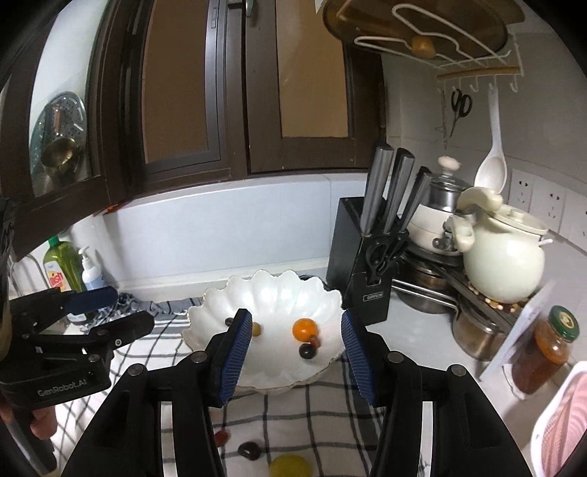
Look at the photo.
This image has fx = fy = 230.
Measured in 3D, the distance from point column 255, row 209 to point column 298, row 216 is 9.8 cm.
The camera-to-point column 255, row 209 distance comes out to 47.3 cm.
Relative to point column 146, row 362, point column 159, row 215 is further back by 10.6 cm.
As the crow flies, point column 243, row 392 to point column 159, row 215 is 39.7 cm.
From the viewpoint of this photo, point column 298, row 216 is 49.9 cm away.
